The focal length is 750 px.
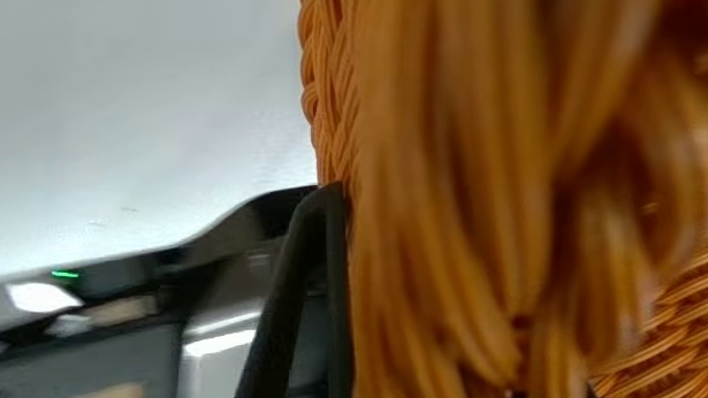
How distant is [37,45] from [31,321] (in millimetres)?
146

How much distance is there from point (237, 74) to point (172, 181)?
6.3 centimetres

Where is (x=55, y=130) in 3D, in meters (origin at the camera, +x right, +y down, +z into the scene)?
(-0.133, -0.030, 0.329)

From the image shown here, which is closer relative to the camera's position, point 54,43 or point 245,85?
point 54,43

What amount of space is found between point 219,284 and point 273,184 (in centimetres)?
6.9

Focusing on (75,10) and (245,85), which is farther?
(245,85)

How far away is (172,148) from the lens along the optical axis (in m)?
0.366

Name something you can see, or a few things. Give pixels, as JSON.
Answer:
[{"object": "rim strands", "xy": [499, 277]}]

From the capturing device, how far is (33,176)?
333 mm

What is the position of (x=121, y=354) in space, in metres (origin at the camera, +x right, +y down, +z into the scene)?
(-0.131, 0.088, 0.411)

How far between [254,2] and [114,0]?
6.7 cm

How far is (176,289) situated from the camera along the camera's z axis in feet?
1.358

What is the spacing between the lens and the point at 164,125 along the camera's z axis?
358mm

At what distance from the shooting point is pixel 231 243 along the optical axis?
41.8 cm

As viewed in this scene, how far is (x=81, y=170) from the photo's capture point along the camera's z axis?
1.131ft

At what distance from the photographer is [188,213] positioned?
39.1 cm

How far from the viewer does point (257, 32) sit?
0.361 m
